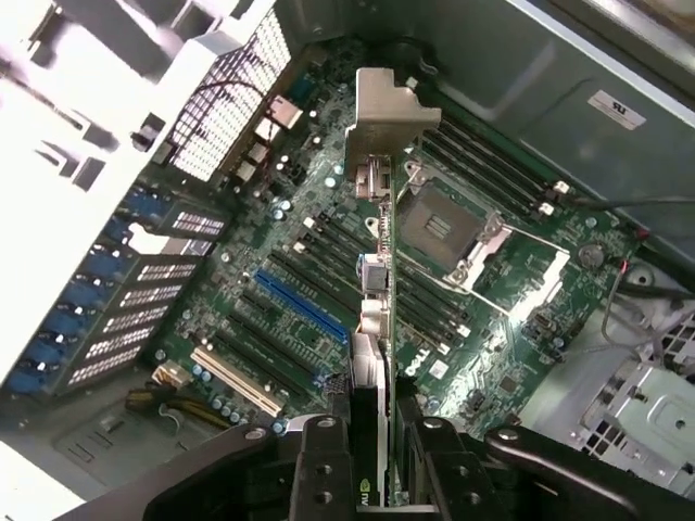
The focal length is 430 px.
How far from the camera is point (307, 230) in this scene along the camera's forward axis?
0.345 m

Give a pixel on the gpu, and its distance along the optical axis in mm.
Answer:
(377,327), 152 mm

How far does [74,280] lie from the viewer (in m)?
0.234

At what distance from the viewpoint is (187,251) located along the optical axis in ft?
1.017

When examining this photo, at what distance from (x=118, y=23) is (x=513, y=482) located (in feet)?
1.230

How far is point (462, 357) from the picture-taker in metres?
0.346

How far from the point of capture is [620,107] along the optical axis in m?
0.232

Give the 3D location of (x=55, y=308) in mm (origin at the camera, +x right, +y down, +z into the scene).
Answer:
(-161, 24, 235)

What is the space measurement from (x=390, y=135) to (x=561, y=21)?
0.135 metres

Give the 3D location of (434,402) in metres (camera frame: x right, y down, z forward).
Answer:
(0.072, 0.111, 0.346)

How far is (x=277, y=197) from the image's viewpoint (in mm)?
352

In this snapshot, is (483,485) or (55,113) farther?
(55,113)

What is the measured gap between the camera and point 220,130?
0.285 metres

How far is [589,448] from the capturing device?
1.122ft

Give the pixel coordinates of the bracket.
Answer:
(386, 109)

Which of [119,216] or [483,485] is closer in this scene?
[483,485]

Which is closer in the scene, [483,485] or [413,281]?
[483,485]

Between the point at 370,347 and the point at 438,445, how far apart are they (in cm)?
5.4

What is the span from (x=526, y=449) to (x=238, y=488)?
0.065m
